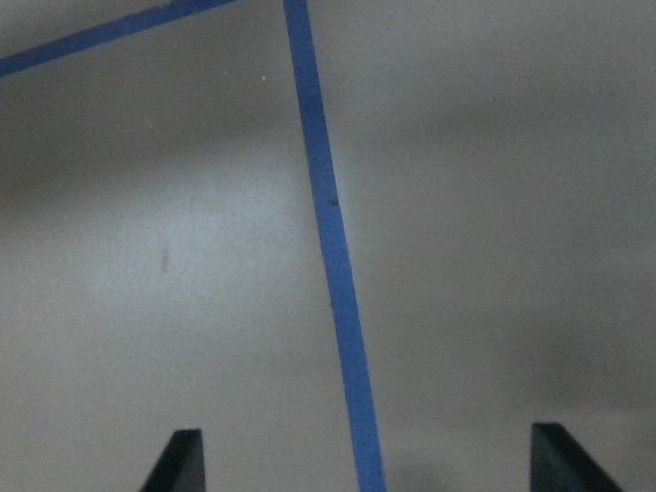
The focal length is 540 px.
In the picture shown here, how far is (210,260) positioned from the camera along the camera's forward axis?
0.221m

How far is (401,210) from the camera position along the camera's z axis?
7.96 inches

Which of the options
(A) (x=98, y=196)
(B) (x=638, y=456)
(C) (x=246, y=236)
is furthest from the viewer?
(A) (x=98, y=196)

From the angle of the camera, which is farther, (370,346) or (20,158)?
(20,158)

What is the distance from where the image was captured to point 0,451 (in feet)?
0.780

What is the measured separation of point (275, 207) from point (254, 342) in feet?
0.179

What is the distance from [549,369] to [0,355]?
0.763 feet

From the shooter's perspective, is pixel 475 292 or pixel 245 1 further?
pixel 245 1

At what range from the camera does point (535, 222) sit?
18.9 centimetres

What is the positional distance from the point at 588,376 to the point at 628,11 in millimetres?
128

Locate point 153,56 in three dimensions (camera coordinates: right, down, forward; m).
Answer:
(-0.078, -0.085, 0.239)

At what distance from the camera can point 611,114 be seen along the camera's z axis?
7.34 inches

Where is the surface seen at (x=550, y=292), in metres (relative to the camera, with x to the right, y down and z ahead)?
(0.076, 0.016, 0.186)

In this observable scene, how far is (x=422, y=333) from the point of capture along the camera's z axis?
19.5 cm

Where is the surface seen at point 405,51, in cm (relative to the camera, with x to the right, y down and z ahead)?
(3.0, -7.5, 20.8)

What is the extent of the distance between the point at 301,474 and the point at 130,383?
8.1 cm

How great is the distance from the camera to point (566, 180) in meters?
0.188

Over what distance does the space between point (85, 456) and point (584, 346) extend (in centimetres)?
20.2

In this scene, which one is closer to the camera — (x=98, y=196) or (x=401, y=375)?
(x=401, y=375)

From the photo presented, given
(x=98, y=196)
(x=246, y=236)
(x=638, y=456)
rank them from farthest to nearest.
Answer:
(x=98, y=196)
(x=246, y=236)
(x=638, y=456)

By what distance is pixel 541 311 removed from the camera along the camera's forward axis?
0.186m

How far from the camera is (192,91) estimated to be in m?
0.232

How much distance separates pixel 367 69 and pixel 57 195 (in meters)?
0.150
